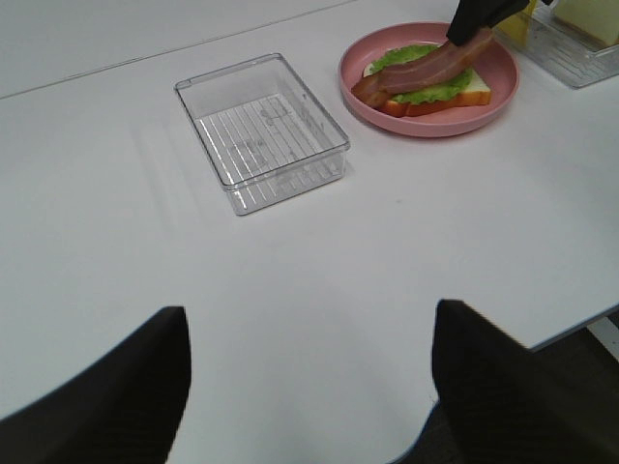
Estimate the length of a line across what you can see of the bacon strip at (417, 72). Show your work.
Actual size ≈ 15.3 cm
Endpoints: (358, 97), (491, 43)
Apparent size = √((491 − 358)² + (97 − 43)²) = 144 px
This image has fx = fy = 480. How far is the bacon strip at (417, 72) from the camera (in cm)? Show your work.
Depth = focal length × actual size ÷ apparent size = 480 × 15.3 ÷ 144 = 51.0 cm
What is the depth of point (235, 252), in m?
0.446
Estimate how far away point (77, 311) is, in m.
0.414
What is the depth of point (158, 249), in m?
0.453
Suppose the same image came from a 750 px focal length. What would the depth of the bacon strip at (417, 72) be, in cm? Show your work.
Depth = focal length × actual size ÷ apparent size = 750 × 15.3 ÷ 144 = 79.7 cm
